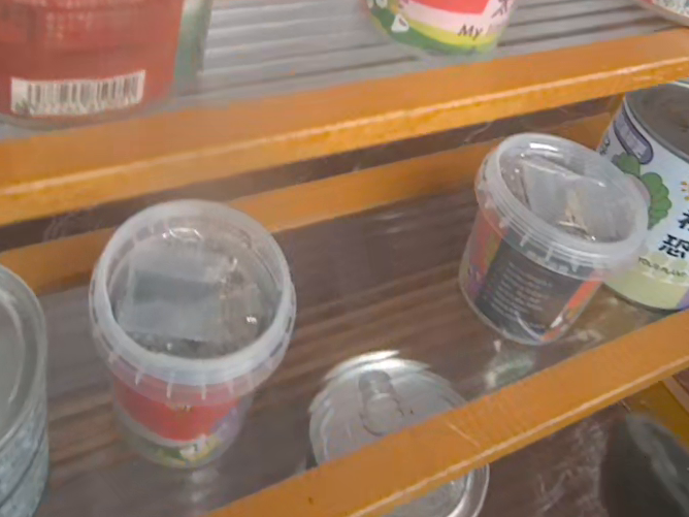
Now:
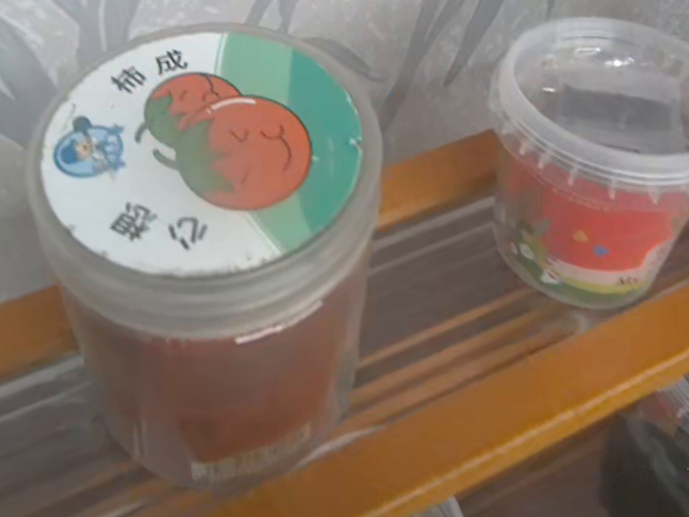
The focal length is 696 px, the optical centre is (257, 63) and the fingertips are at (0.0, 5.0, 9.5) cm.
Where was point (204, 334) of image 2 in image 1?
out of view
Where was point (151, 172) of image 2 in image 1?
out of view
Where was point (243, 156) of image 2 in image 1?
out of view
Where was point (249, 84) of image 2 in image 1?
out of view
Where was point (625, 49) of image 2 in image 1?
out of view
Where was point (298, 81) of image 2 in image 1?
out of view
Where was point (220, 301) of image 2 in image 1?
out of view
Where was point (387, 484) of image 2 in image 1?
[219, 136]
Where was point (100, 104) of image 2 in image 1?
out of view
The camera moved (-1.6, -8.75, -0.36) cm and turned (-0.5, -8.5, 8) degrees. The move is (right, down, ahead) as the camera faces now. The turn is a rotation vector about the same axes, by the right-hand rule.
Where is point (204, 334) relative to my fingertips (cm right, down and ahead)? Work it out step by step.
In image 1: out of view, so can't triangulate
Depth by eye ≈ 14.2 cm
Right of the camera ≈ -1.1 cm
Down from the camera ≈ 5.2 cm
Offset = (right, down, depth) - fingertips = (-1.1, 5.2, 14.2) - (0.0, 5.0, 9.5) = (-1.1, 0.2, 4.7) cm
Is that point where the fingertips would close? no
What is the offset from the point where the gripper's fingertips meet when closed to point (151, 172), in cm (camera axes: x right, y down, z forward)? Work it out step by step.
In image 1: out of view, so can't triangulate
Depth by eye ≈ 15.7 cm
Right of the camera ≈ -2.4 cm
Down from the camera ≈ 2.3 cm
Offset = (right, down, depth) - fingertips = (-2.4, 2.3, 15.7) - (0.0, 5.0, 9.5) = (-2.4, -2.7, 6.2) cm
Is that point where the fingertips would close? no
